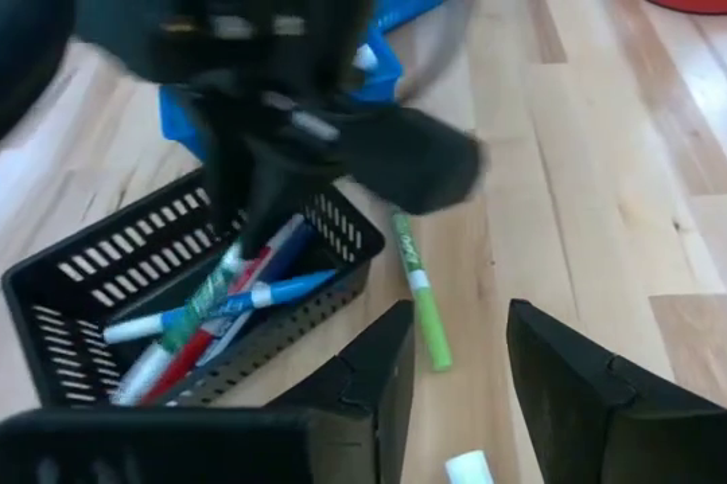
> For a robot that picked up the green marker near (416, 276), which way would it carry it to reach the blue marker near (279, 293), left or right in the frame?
left
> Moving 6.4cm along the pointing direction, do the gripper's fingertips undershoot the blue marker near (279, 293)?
yes
